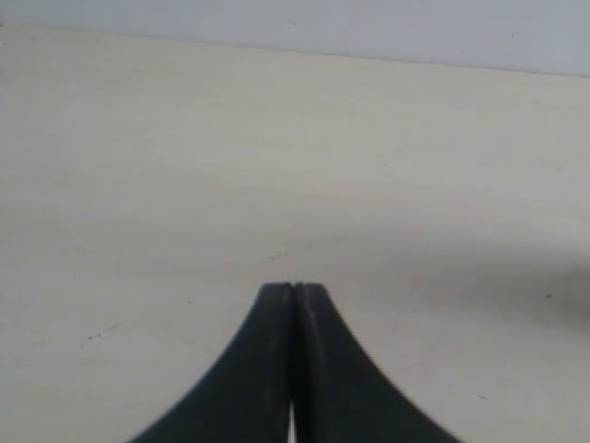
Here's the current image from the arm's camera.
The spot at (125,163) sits 18 inches from the camera.
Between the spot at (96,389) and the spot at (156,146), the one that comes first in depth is the spot at (96,389).
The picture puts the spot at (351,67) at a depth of 25 inches.
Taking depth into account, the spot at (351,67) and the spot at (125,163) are 12 inches apart.
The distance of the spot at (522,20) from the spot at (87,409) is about 22 inches.
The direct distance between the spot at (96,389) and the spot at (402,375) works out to 6 inches.
